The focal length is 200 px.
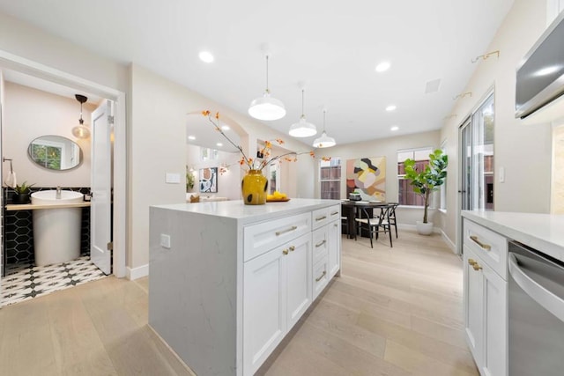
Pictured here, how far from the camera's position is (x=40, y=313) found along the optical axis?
167 cm

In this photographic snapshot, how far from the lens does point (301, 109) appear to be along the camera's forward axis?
3797 millimetres

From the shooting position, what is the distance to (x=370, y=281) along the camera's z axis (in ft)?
7.54

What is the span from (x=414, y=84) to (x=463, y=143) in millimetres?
1461

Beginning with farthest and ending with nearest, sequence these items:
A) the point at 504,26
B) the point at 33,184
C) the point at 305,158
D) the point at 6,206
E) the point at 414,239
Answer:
the point at 305,158, the point at 414,239, the point at 33,184, the point at 6,206, the point at 504,26

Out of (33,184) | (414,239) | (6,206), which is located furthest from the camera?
(414,239)

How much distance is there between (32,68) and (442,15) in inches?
146

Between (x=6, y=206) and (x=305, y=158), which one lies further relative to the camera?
(x=305, y=158)

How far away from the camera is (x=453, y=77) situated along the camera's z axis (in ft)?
8.65

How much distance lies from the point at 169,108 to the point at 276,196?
2043 mm

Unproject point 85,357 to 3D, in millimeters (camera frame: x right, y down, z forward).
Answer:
(-1267, 1089, 1265)

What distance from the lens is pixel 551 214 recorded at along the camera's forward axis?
1248 millimetres

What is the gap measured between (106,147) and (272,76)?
7.60 feet

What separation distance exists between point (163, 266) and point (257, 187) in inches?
32.7

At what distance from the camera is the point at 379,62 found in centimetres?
232

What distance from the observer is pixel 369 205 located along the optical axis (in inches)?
155

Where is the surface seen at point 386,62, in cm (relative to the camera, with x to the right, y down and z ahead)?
(123, -149, 232)

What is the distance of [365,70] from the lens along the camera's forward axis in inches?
98.4

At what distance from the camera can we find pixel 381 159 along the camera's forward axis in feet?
19.1

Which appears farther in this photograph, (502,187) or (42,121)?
(42,121)

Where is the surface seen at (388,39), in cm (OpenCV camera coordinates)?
(106, -148, 195)

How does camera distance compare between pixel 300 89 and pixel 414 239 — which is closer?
pixel 300 89

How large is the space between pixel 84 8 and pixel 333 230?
3.01 metres
